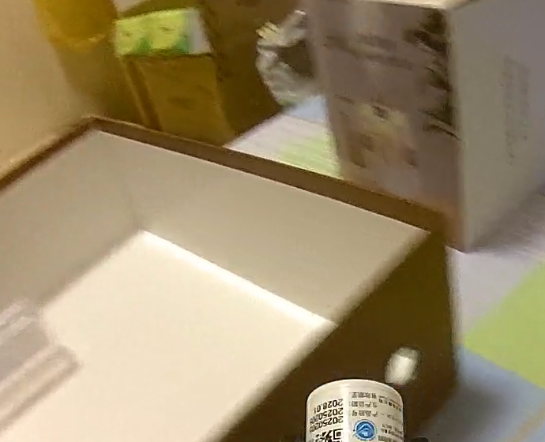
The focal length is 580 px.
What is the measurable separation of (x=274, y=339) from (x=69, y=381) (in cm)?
15.0

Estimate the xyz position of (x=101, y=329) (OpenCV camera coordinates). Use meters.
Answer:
(-0.128, 0.077, 0.424)

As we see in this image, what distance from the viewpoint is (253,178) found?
335 millimetres

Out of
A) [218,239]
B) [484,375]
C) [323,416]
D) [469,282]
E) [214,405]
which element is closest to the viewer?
[323,416]

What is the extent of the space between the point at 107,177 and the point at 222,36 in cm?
73.1

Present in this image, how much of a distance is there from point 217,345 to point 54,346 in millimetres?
133

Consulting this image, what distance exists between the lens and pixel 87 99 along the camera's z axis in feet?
5.673

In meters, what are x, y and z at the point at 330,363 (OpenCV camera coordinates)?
(0.020, 0.051, 0.207)

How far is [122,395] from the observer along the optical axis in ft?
1.186

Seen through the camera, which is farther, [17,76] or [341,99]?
[17,76]

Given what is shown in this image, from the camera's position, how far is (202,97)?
1221 millimetres

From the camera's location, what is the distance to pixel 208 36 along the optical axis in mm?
1119

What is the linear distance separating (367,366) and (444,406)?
0.096 m

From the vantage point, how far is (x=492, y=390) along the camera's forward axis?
29.4 cm

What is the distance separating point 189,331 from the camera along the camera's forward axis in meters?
0.394

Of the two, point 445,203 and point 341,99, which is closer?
point 445,203

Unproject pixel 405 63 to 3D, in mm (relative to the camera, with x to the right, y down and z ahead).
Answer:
(79, -98, 349)

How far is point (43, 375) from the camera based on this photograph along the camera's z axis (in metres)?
0.395

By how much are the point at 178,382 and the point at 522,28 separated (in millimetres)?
315

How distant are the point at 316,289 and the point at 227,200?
7.9 centimetres

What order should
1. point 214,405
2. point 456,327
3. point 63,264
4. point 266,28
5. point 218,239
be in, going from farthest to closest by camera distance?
point 266,28 → point 63,264 → point 218,239 → point 214,405 → point 456,327

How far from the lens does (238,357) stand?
36.2 centimetres
